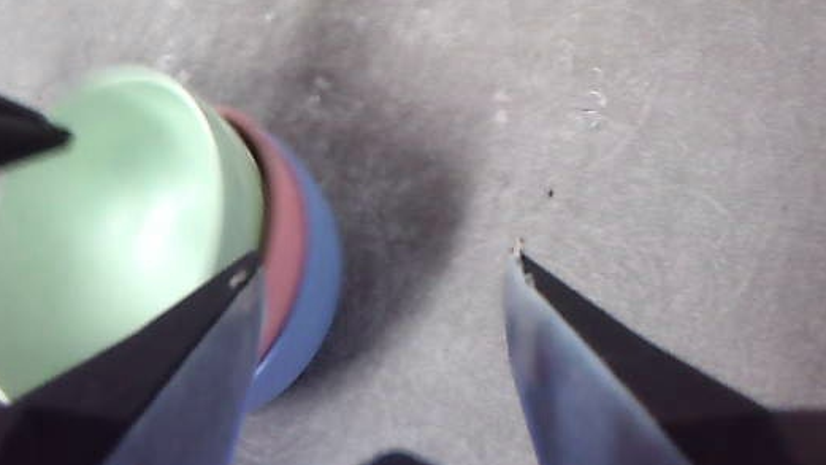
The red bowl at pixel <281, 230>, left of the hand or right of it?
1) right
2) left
2

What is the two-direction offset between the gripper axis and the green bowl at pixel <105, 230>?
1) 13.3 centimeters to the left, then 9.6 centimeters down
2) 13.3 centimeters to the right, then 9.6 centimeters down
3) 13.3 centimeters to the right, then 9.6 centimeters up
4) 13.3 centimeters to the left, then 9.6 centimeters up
1

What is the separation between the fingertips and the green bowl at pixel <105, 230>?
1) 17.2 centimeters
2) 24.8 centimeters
2

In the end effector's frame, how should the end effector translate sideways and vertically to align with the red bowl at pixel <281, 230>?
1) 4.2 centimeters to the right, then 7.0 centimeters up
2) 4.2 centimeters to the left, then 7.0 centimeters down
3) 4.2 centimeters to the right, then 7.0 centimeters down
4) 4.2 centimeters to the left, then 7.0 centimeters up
2

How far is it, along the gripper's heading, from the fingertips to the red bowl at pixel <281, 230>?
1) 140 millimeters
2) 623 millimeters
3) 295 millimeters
1

